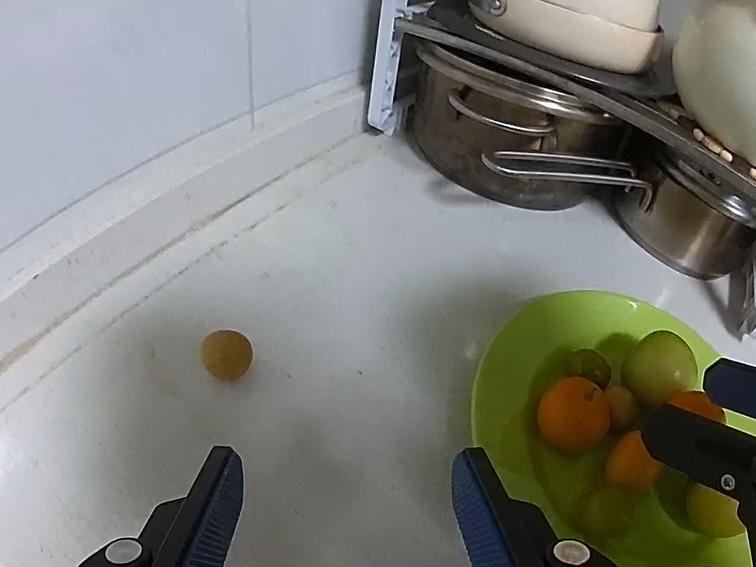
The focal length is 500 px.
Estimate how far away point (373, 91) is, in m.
0.403
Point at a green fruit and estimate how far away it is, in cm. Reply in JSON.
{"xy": [658, 369], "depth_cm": 24.1}
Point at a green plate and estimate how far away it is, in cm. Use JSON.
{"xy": [520, 361], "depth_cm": 27.4}
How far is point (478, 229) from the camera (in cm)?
37.2
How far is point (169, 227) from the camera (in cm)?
32.5
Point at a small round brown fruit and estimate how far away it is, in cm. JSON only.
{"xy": [225, 350], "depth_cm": 26.8}
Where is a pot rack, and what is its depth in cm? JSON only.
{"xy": [422, 2], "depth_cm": 35.0}
